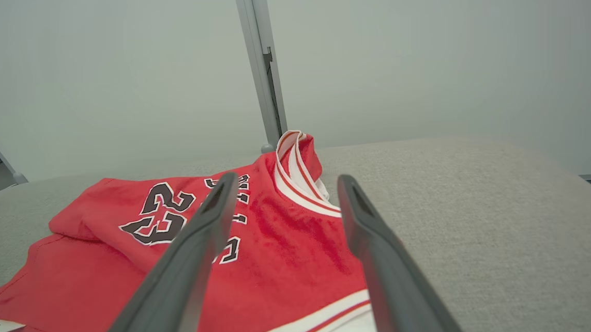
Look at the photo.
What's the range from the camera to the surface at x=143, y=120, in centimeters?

approx. 72.9 centimeters

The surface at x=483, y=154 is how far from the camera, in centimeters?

approx. 35.1 centimeters

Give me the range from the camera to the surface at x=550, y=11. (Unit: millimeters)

approx. 514 millimeters

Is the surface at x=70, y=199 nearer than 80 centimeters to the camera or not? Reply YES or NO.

YES

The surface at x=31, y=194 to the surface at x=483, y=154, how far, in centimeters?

approx. 76.5 centimeters

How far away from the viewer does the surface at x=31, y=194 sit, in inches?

approx. 17.6 inches

